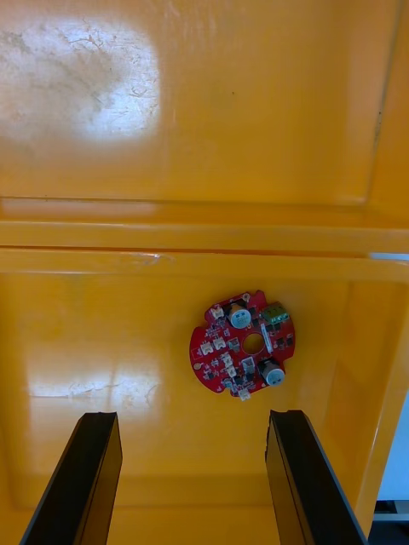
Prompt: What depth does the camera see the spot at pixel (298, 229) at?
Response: 19.3 cm

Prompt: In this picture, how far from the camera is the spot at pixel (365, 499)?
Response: 25.9 cm

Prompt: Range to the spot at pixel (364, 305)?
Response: 25.8 cm

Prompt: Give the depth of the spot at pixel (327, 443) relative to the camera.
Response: 31.1 cm

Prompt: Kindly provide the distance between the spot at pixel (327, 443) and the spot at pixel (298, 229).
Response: 23.1 cm

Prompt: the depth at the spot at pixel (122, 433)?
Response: 30.8 cm

